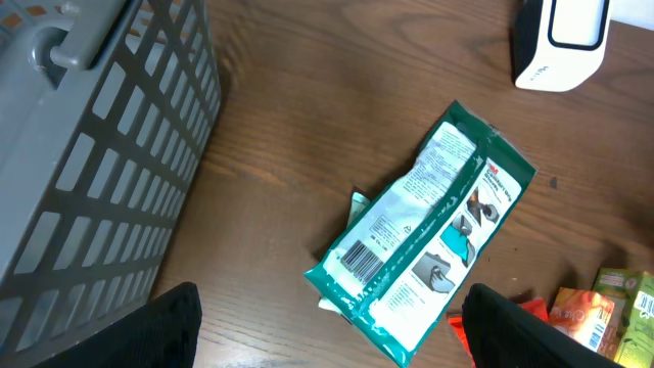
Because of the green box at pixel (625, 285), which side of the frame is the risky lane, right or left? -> Right
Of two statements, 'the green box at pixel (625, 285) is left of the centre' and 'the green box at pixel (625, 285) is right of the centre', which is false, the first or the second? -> The first
